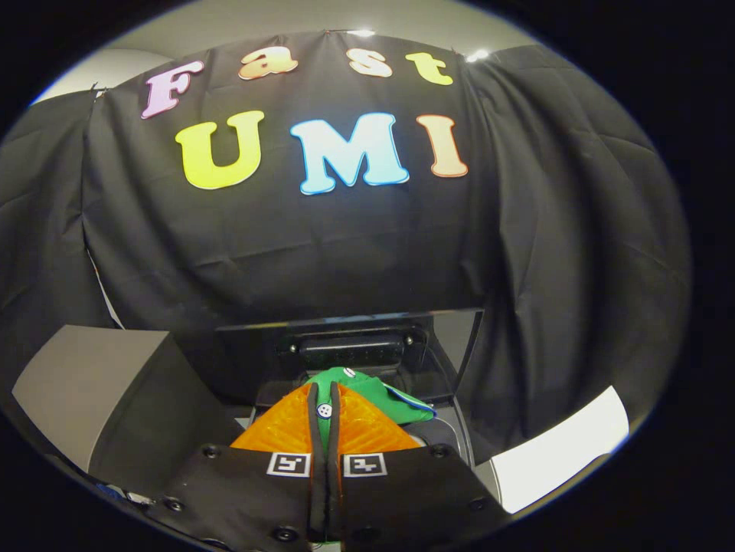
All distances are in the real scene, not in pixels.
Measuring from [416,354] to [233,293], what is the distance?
70.5 cm

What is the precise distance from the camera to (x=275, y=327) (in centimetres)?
30.5

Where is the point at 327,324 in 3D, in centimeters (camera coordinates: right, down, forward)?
(-5.0, 7.1, 30.9)

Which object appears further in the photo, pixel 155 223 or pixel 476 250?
pixel 476 250

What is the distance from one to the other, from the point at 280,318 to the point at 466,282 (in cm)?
77.1

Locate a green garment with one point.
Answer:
(380,395)

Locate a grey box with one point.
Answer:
[93,384]

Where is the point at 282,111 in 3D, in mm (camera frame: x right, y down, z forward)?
(-250, -639, 630)

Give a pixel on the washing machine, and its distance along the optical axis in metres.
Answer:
(438, 438), 0.330 metres

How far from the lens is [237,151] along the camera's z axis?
2.119ft

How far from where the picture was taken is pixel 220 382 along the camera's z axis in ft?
2.915

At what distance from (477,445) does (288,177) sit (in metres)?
1.472

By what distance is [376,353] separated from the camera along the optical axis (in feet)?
1.014

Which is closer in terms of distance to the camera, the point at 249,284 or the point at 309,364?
the point at 309,364

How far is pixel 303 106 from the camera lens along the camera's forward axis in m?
0.633

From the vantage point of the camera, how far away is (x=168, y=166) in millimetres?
572

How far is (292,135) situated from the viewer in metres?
0.673

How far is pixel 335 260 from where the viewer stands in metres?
0.838

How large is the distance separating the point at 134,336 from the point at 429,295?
95.0 centimetres

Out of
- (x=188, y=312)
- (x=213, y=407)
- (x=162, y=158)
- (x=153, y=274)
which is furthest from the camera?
(x=188, y=312)
